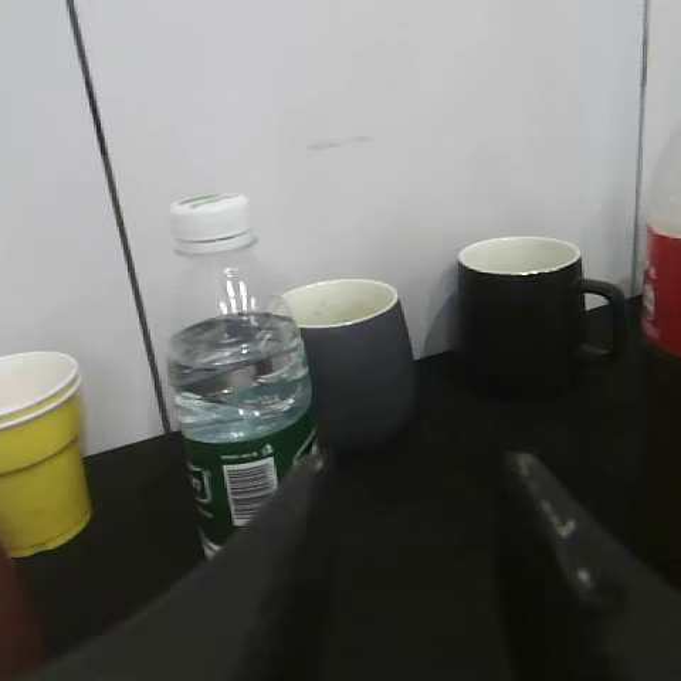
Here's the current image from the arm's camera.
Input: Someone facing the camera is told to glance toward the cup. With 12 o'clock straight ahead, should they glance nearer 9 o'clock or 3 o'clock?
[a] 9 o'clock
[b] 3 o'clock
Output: a
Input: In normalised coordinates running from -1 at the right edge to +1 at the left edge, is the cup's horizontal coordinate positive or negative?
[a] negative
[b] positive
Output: a
